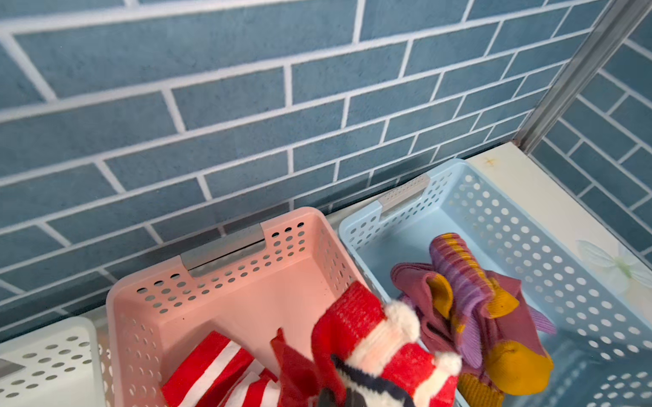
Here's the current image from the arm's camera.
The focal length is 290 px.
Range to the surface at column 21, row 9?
Looks like 15.7 cm.
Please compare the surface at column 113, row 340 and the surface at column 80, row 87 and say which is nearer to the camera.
Going with the surface at column 80, row 87.
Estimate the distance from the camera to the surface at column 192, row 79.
Somewhere near 21.7 cm.
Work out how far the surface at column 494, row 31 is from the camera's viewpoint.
Roughly 33.5 cm.
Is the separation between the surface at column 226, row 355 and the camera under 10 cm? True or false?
False.
